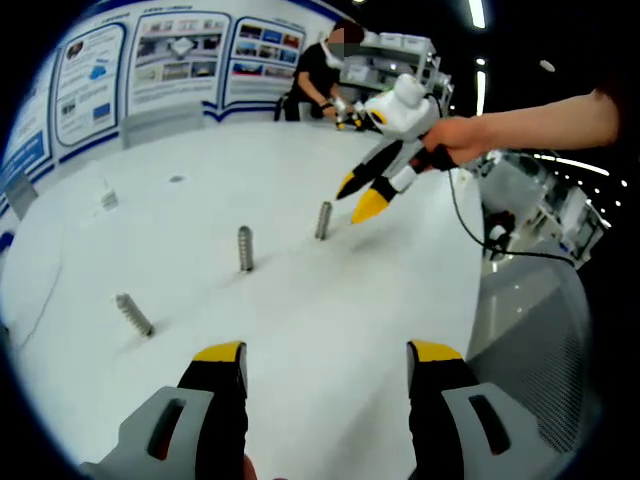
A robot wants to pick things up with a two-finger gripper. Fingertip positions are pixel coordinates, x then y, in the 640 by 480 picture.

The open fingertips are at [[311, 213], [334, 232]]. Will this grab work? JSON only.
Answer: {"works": true}

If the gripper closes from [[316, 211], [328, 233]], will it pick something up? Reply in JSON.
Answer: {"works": true}

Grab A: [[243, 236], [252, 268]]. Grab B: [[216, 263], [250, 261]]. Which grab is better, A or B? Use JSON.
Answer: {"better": "A", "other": "slips"}

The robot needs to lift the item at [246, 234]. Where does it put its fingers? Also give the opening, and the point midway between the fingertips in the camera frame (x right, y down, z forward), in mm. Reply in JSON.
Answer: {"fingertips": [[229, 252], [262, 250]], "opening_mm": 37, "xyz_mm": [-84, 7, 220]}

